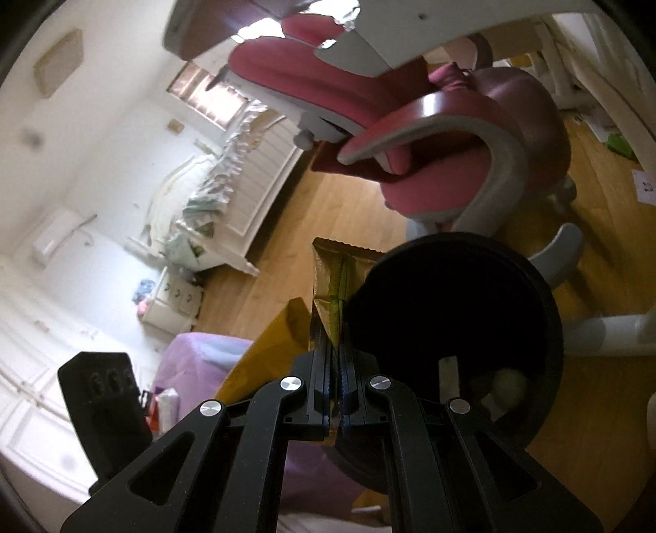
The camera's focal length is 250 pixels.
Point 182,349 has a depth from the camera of thirty-nine centimetres.
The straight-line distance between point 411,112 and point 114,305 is three hundred forty centimetres.
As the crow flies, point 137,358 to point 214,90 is four hundred thirteen centimetres.
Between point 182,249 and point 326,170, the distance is two hundred forty-one centimetres.
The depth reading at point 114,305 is two hundred twenty-two centimetres.
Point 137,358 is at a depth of one hundred eighty-six centimetres.
